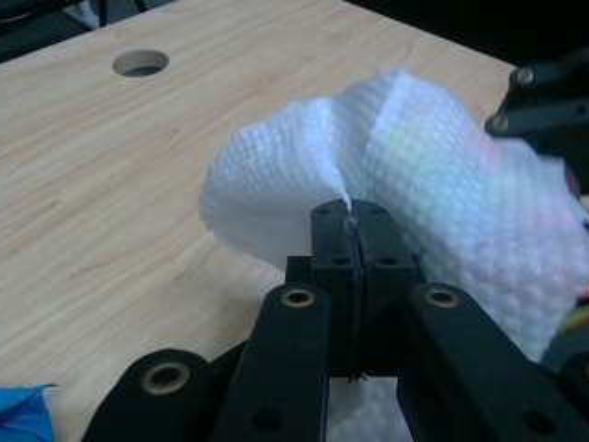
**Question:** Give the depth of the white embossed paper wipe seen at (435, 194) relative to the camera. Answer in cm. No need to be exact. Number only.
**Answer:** 10

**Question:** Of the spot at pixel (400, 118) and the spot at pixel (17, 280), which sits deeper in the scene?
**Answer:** spot at pixel (17, 280)

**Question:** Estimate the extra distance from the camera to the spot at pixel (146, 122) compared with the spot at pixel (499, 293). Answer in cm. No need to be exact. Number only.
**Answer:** 23

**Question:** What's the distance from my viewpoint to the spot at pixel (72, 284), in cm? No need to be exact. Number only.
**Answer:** 22

